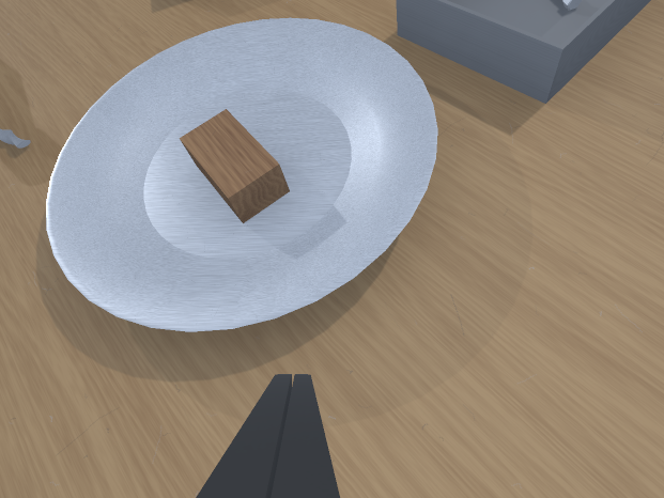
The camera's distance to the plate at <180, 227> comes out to 26.6 cm.
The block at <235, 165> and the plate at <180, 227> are 5.1 cm apart.
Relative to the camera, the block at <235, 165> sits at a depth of 25.0 cm.
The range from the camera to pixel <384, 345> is 21.6 cm.
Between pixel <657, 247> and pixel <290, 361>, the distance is 18.3 cm.
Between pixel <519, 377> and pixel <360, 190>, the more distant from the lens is pixel <360, 190>.
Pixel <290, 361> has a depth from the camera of 21.9 cm.
